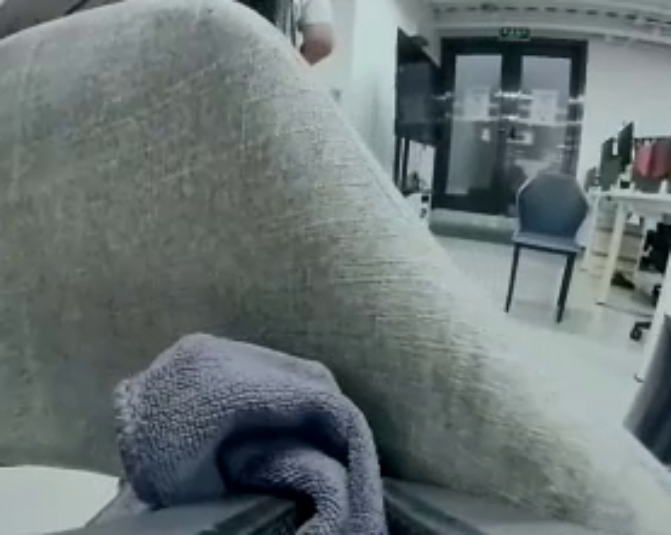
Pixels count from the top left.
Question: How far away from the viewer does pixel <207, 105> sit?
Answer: roughly 5.9 inches

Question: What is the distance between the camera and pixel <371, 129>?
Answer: roughly 120.7 inches

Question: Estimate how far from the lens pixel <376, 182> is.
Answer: roughly 5.3 inches

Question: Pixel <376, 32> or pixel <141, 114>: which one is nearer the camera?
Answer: pixel <141, 114>

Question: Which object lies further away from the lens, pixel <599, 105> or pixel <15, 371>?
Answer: pixel <599, 105>

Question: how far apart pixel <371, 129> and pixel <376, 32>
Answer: roughly 32.9 inches

